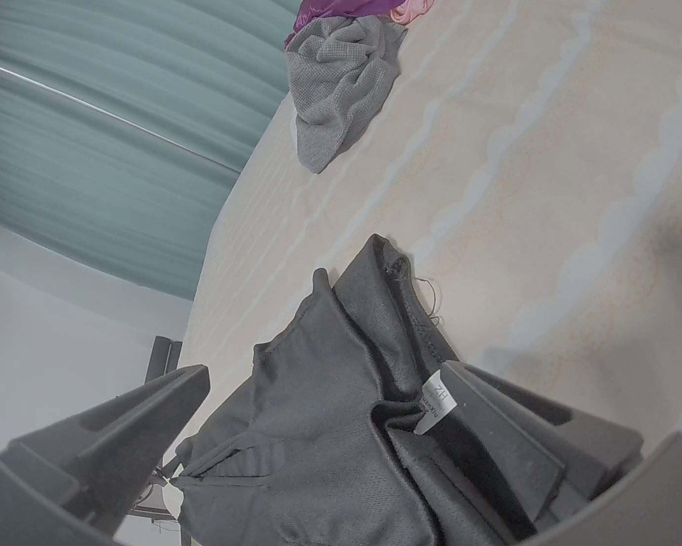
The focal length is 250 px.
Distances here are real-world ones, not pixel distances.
line length the spot at (245, 279) to the spot at (443, 210) ... 389 mm.
front-most of the spot at (334, 29), the spot at (164, 249) ... The spot at (334, 29).
depth at the spot at (148, 137) ... 1181 mm.
